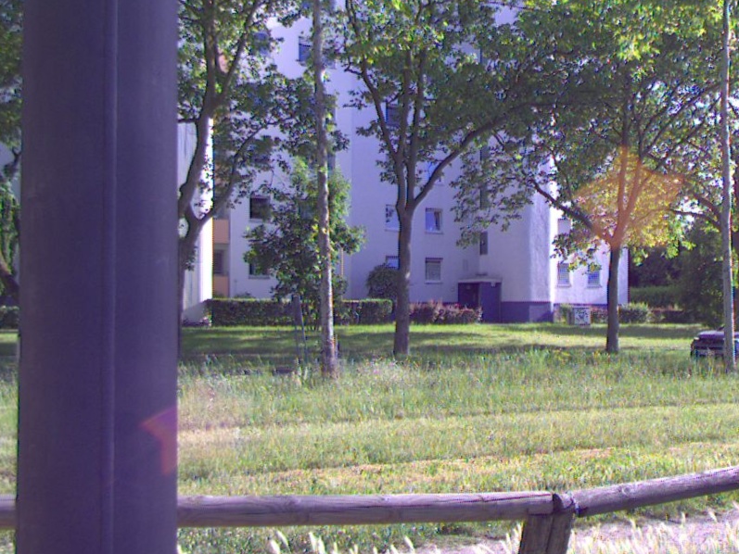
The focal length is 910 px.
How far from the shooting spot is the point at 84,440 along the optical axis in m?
8.78

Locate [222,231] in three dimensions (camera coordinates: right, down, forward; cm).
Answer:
(-729, -218, 4684)

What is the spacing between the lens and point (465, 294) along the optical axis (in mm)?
54100

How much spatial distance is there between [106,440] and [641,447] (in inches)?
188

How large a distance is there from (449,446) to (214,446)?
216 centimetres

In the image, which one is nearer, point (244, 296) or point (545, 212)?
point (244, 296)

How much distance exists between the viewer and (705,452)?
8078 mm

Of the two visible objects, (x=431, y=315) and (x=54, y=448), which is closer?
(x=54, y=448)

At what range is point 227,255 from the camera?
47.0 m

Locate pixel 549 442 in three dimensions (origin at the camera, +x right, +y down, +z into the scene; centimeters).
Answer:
(177, 156, 880)

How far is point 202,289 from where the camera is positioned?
42.0 m

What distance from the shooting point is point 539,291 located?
169 ft

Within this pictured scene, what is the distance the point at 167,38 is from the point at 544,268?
2002 inches

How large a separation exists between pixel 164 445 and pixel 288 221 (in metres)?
31.0

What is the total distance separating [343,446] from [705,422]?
4144 millimetres

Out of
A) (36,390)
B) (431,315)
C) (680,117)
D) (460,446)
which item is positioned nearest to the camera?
(460,446)

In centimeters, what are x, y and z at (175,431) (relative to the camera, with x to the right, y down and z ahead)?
(-199, 155, 975)

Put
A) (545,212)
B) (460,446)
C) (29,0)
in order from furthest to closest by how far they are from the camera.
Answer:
(545,212)
(460,446)
(29,0)

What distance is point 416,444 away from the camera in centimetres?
846

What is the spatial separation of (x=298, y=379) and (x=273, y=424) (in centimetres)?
470

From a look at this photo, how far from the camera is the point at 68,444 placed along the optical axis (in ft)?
25.5

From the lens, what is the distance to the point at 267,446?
8403 mm

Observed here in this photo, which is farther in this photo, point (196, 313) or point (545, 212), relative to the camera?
point (545, 212)
